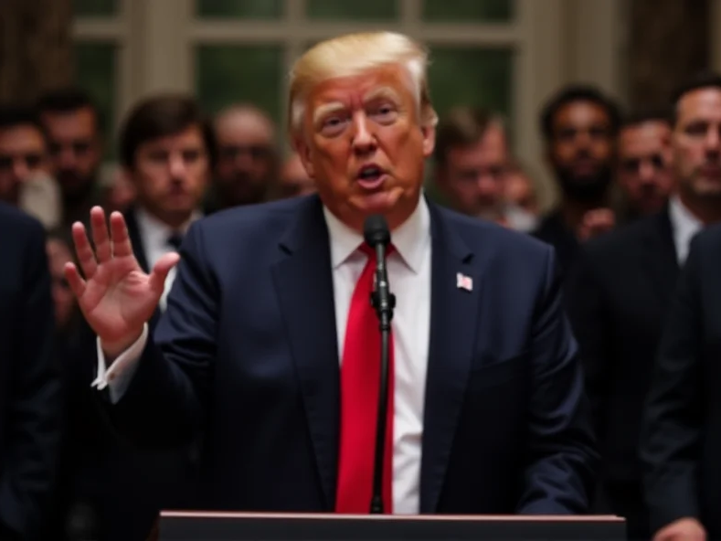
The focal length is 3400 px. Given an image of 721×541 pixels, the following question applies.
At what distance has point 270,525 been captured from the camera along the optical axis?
4.90 m

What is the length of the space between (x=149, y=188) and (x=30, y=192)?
79 cm

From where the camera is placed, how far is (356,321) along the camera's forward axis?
22.2 feet

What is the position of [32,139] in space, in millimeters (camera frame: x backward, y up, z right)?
(-11161, 431, -1078)

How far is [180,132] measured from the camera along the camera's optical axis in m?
10.6

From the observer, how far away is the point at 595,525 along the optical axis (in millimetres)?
5021

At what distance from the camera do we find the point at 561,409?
681cm

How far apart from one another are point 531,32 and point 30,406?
8.33 meters

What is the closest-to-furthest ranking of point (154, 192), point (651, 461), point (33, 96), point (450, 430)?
point (450, 430) < point (651, 461) < point (154, 192) < point (33, 96)

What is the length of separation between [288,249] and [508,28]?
9690 millimetres

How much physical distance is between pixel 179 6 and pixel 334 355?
31.4 ft

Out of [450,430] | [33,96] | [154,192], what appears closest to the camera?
[450,430]

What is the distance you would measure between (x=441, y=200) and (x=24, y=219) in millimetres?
7284

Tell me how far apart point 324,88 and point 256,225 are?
16.7 inches

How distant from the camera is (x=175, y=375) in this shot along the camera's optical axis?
6392mm

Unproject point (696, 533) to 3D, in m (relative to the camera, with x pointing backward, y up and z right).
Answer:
(-7.83, -0.61, 0.78)

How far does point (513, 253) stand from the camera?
710 cm

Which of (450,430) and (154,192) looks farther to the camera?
(154,192)

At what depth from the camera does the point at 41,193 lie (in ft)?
36.4

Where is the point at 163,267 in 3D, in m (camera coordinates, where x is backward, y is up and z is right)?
(-5.92, 0.01, -0.34)

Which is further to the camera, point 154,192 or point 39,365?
point 154,192

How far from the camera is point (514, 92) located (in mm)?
16639

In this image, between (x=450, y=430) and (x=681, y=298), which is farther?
(x=681, y=298)
